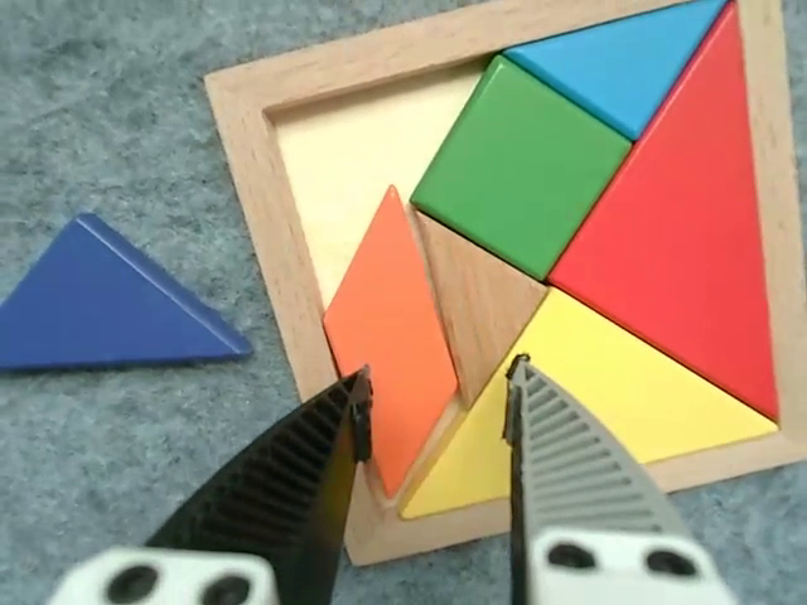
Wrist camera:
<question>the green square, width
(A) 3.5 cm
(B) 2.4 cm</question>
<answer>A</answer>
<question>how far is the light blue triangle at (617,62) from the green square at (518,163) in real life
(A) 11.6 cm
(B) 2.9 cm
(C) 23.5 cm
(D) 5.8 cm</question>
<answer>B</answer>
